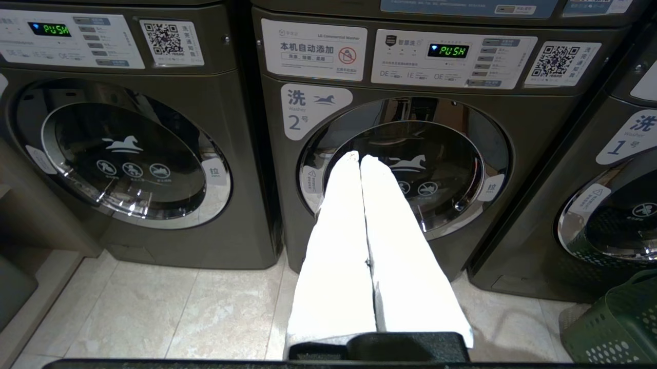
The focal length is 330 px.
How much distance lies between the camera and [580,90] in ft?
2.173

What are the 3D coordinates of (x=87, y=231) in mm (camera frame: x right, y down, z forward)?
(-873, 163, 1219)

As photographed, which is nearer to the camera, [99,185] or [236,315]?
[99,185]

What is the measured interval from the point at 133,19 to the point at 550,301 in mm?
1545

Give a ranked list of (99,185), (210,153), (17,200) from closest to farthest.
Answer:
1. (210,153)
2. (99,185)
3. (17,200)

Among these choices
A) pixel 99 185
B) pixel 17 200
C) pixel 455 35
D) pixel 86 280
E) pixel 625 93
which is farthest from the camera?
pixel 86 280

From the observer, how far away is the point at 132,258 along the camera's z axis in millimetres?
1306

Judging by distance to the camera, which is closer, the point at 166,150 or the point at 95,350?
the point at 166,150

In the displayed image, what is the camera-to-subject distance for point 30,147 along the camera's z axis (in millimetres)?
879

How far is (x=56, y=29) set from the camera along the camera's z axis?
2.027 ft

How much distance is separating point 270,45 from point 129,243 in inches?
38.19

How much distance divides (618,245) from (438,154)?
0.632m

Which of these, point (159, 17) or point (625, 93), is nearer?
point (159, 17)

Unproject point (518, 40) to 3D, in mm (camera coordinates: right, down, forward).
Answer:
(329, -253, 581)

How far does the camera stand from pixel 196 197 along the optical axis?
995mm

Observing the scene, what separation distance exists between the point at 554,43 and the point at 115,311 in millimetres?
1510

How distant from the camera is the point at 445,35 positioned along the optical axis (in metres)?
0.577

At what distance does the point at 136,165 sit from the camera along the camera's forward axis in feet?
2.981

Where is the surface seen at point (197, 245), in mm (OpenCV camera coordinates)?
(-459, 204, 1185)

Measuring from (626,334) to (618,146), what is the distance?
54.8 cm

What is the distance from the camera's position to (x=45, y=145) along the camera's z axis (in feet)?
2.856

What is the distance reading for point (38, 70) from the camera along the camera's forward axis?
689 mm

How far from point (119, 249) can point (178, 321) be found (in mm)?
358
